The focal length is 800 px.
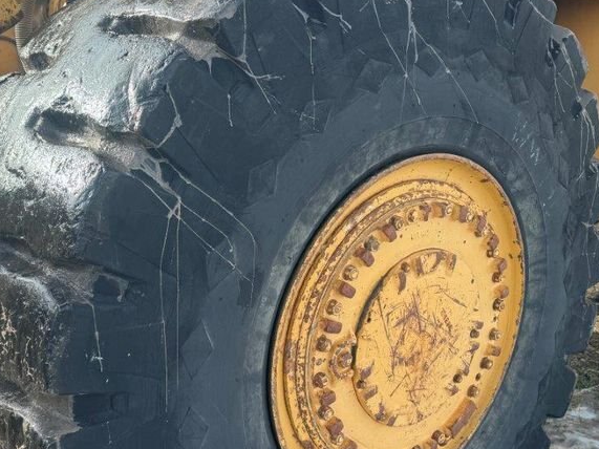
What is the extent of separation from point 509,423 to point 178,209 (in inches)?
48.4

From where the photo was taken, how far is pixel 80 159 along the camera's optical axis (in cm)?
136

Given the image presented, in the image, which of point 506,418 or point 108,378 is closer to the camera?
point 108,378

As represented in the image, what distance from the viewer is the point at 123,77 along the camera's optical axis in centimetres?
140

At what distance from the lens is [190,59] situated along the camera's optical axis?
4.56ft

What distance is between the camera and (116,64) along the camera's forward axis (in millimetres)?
1429

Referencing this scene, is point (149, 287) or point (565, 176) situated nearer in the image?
point (149, 287)

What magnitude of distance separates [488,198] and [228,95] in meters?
0.81

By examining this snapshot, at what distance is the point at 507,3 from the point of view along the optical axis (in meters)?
1.88

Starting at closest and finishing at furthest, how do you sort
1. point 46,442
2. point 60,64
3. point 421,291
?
1. point 46,442
2. point 60,64
3. point 421,291

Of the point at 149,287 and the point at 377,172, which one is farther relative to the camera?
the point at 377,172

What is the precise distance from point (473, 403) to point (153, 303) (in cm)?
100

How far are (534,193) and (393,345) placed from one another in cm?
57

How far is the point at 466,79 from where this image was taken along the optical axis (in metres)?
1.80

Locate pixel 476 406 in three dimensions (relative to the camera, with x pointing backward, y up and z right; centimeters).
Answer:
(-203, -47, 46)

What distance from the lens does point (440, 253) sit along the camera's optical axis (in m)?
1.84

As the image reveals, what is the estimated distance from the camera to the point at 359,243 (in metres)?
1.68

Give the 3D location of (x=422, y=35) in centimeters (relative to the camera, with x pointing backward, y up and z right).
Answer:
(-170, 39, 26)

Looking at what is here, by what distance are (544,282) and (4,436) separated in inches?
54.8

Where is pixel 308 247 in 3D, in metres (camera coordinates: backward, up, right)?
(-1.59, -0.05, 0.02)

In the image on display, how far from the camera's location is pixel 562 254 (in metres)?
2.14

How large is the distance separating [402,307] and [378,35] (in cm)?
59

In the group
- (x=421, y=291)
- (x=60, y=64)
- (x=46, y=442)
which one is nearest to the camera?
(x=46, y=442)
